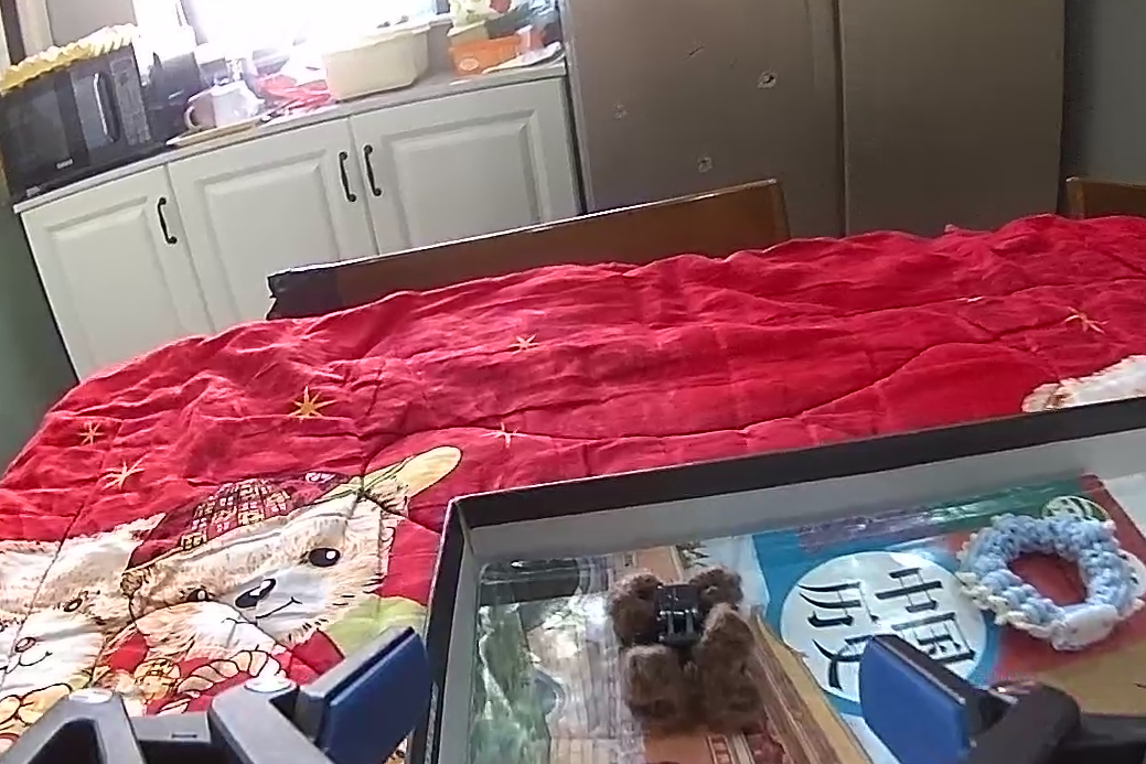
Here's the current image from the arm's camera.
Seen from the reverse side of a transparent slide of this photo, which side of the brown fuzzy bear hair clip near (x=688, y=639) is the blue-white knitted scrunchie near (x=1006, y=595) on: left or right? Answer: Left
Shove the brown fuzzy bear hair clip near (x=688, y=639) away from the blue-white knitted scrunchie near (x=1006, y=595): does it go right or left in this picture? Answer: Left
